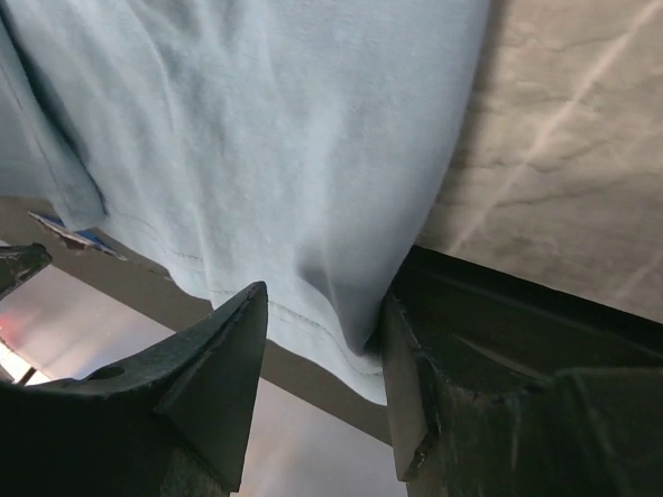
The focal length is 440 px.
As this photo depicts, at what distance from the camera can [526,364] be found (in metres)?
0.135

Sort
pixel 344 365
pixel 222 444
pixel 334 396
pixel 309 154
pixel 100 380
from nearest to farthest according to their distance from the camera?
pixel 100 380, pixel 222 444, pixel 309 154, pixel 344 365, pixel 334 396

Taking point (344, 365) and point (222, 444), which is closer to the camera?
point (222, 444)

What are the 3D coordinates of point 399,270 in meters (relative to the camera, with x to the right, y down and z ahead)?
(0.022, 0.007, 0.140)

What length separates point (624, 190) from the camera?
0.089 meters

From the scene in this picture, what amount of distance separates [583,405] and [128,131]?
18.2cm

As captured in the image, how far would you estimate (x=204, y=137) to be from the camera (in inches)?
5.65

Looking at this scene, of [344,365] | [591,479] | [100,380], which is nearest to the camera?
[591,479]

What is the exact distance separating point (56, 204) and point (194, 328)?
15.3 centimetres

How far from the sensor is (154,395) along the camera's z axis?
0.063m

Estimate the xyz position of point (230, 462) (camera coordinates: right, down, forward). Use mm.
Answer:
(-23, 50, 103)

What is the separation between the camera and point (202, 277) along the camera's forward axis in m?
0.193

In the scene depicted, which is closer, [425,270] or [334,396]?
[425,270]

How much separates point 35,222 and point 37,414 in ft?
0.974

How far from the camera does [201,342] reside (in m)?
0.094

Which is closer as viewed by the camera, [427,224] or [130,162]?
[427,224]

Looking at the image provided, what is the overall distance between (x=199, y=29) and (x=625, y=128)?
107mm

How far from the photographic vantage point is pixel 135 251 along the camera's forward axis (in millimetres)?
232

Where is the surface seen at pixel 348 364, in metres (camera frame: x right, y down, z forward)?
(0.006, 0.043, 0.165)

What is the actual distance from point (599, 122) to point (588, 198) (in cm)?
1.7

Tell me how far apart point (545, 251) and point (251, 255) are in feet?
0.335

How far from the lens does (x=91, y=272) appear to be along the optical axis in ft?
0.948

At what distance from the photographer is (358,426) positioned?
0.221m
